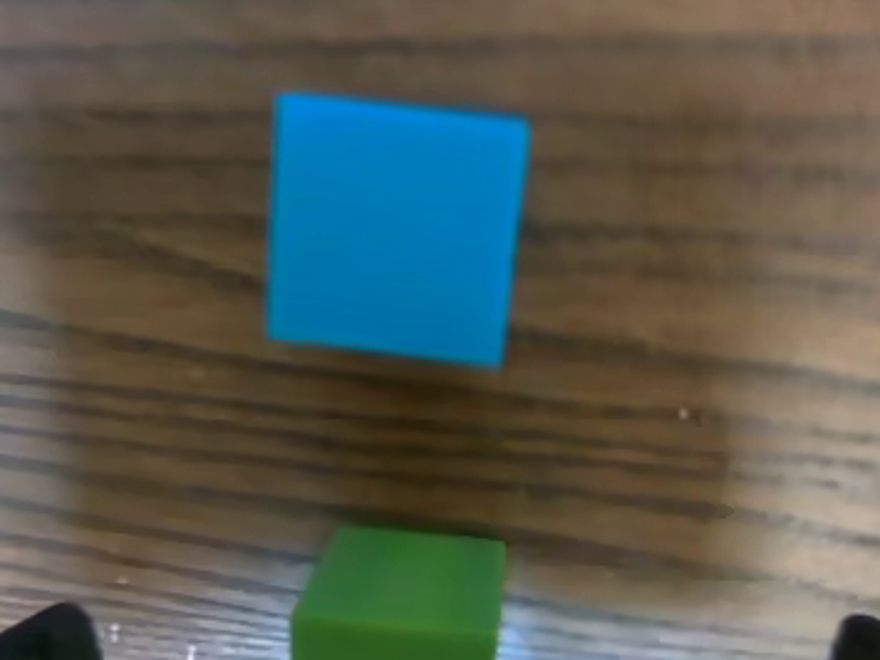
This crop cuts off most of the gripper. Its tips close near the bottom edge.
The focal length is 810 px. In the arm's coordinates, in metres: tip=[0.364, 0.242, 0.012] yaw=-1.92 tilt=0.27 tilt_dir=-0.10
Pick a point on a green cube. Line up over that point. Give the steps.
Green cube: pixel (397, 609)
Going straight down, the gripper lands at: (460, 646)
Gap right in the picture: about -0.007 m
Gap up in the picture: about 0.003 m
Picture right, in the arm's axes = (cos(yaw), sin(yaw)) = (cos(-1.92), sin(-1.92)) = (-0.342, -0.940)
Picture up, in the arm's axes = (-sin(yaw), cos(yaw)) = (0.940, -0.342)
Move = gap right * picture right + gap up * picture up = -0.007 * (-0.342, -0.940) + 0.003 * (0.940, -0.342) = (0.005, 0.006) m
Target = tip + move = (0.364, 0.242) + (0.005, 0.006) = (0.369, 0.248) m
Distance to move = sqrt(0.005^2 + 0.006^2) = 0.008 m
Lined up before the move (within 0.02 m)? 0.008 < 0.02, so yes
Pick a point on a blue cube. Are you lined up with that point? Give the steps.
Blue cube: pixel (397, 174)
Going straight down, the gripper lands at: (460, 646)
Gap right in the picture: about -0.008 m
Gap up in the picture: about 0.056 m
Picture right, in the arm's axes = (cos(yaw), sin(yaw)) = (cos(-1.92), sin(-1.92)) = (-0.342, -0.940)
Picture up, in the arm's axes = (-sin(yaw), cos(yaw)) = (0.940, -0.342)
Move = gap right * picture right + gap up * picture up = -0.008 * (-0.342, -0.940) + 0.056 * (0.940, -0.342) = (0.055, -0.012) m
Target = tip + move = (0.364, 0.242) + (0.055, -0.012) = (0.419, 0.230) m
Distance to move = sqrt(0.055^2 + (-0.012)^2) = 0.056 m
Lined up (within 0.02 m)? 0.056 >= 0.02, so no
